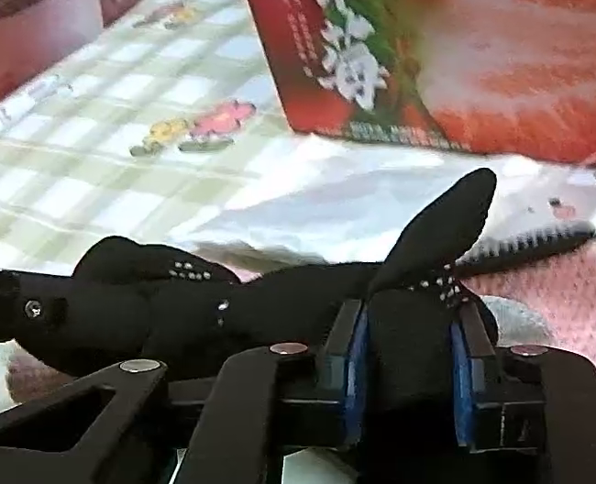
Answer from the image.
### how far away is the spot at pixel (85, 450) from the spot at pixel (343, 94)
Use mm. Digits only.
281

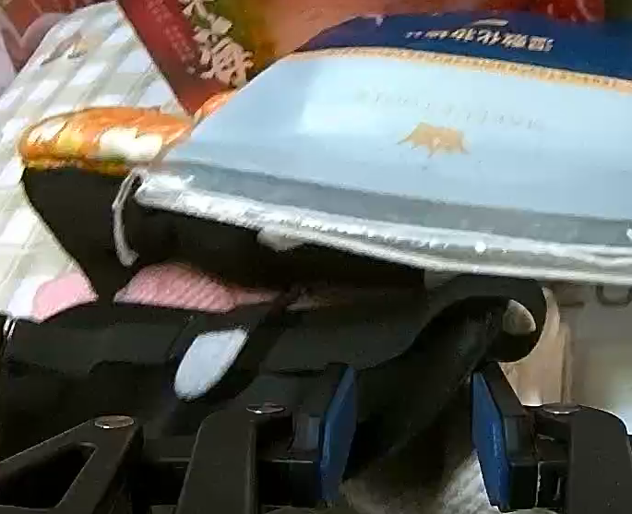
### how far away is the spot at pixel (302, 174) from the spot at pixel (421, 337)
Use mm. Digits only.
79

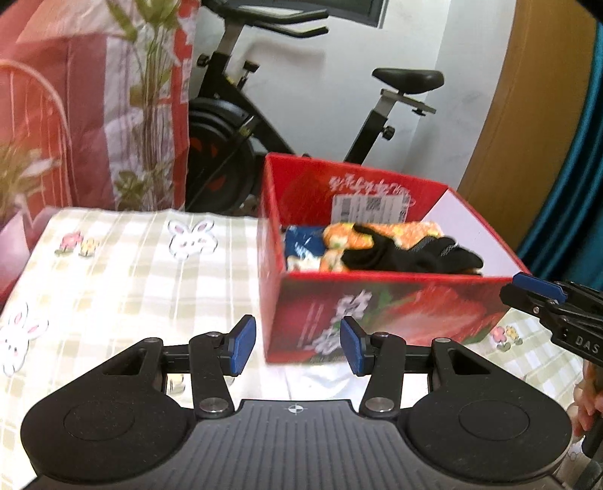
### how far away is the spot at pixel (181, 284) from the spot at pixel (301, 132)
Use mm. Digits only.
1051

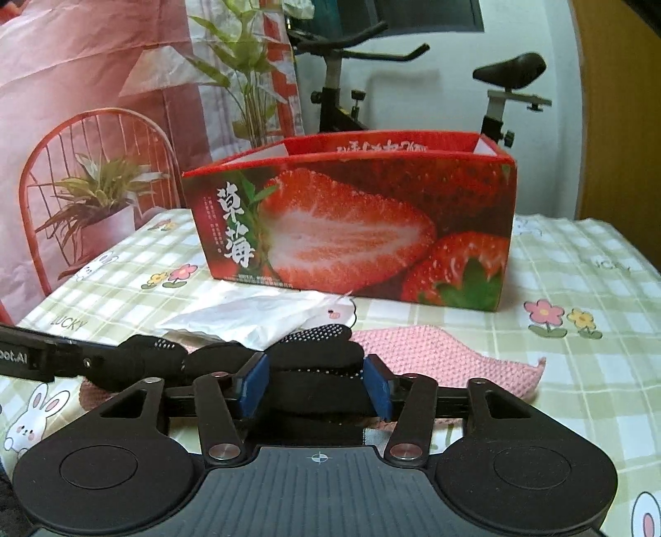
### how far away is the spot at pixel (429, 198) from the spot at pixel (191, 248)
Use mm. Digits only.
370

